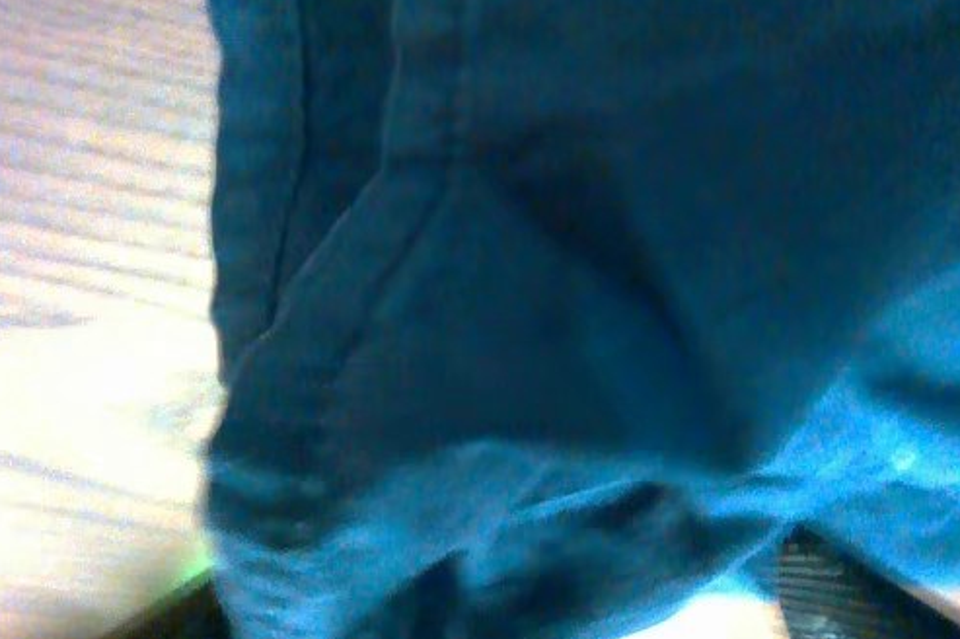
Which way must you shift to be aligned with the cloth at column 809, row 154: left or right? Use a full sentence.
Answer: From the hand's current position, the cloth at column 809, row 154 is to the right.
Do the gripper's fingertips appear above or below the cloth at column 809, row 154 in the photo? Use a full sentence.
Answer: The gripper's fingertips appear below the cloth at column 809, row 154 in the photo.
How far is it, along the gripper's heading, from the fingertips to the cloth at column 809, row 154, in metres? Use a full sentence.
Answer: Only counting the approach direction, the cloth at column 809, row 154 is forward of the fingertip plane by 0.047 m.
